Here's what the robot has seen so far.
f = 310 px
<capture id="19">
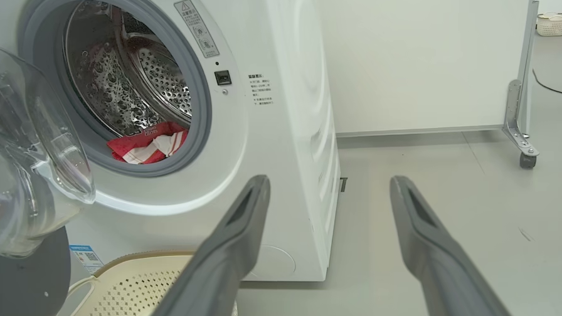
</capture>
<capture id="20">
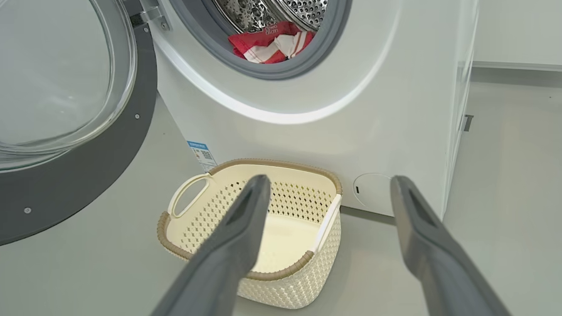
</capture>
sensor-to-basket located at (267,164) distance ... 640 millimeters
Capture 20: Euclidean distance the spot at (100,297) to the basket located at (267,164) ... 435 millimeters
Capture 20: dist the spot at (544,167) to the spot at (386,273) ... 462 millimeters
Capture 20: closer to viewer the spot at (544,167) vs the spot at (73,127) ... The spot at (73,127)
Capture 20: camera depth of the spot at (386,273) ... 540 millimeters
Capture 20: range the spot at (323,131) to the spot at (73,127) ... 386 millimeters
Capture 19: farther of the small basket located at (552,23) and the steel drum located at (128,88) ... The small basket
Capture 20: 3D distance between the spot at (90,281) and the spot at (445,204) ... 750 millimeters
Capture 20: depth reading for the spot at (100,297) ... 651 millimeters
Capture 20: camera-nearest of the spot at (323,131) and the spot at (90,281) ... The spot at (323,131)
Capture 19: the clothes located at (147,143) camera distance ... 679 millimeters
